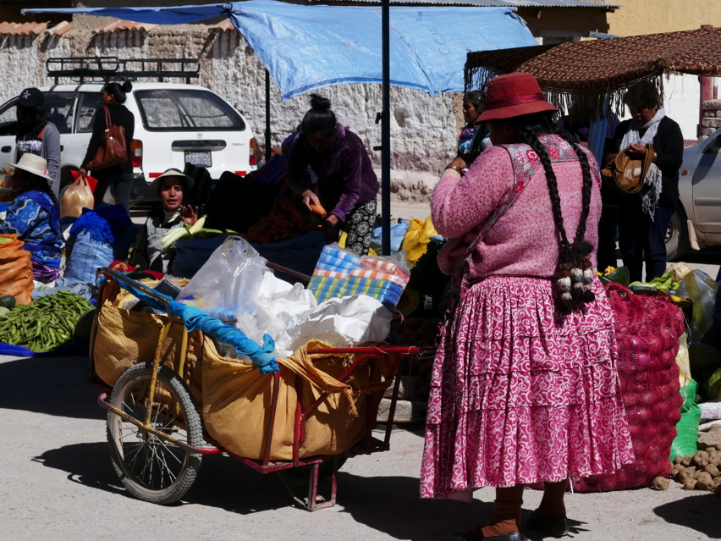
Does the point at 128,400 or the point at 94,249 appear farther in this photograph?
the point at 94,249

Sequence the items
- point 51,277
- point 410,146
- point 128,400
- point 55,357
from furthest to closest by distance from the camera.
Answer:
point 410,146
point 51,277
point 55,357
point 128,400

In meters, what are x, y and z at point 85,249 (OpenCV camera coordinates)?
(-2.27, -0.17, 8.75)

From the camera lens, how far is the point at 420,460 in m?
5.38

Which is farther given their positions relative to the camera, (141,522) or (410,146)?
(410,146)

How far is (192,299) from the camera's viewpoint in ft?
15.0

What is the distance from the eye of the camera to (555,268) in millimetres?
4024

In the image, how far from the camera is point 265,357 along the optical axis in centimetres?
415

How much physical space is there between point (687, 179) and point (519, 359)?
8.27 meters

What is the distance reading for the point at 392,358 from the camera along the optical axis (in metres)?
4.44

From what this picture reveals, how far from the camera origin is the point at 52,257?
9.32m

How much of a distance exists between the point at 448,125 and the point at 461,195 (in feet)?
43.1

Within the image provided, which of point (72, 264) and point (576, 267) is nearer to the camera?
point (576, 267)

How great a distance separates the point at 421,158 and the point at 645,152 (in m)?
10.4

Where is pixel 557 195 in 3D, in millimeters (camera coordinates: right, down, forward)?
(733, -280, 3966)

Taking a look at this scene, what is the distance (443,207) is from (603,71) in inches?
65.4

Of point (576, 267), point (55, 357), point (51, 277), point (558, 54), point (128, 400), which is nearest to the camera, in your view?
point (576, 267)

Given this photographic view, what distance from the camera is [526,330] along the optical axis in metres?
3.97

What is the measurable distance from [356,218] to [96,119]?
4.40m

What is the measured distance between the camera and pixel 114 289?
16.4ft

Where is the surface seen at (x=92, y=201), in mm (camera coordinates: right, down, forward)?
(-2491, -645, 9859)

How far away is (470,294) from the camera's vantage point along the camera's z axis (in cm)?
408

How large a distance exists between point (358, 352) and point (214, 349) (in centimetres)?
59
